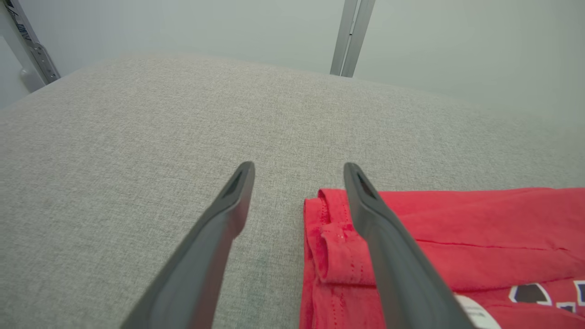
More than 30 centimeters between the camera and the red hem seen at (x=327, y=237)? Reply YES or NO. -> NO
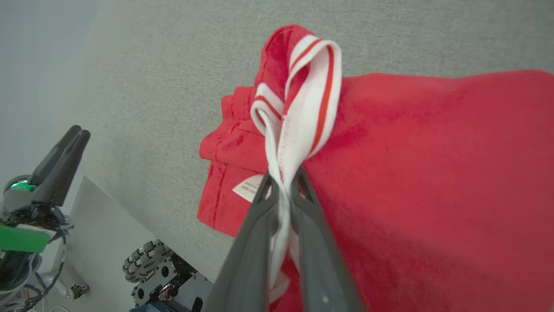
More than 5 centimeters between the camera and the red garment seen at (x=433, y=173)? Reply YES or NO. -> YES
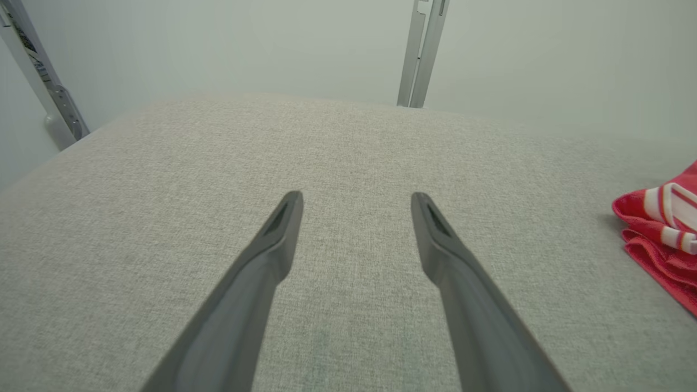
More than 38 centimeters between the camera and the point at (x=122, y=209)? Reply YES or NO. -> NO
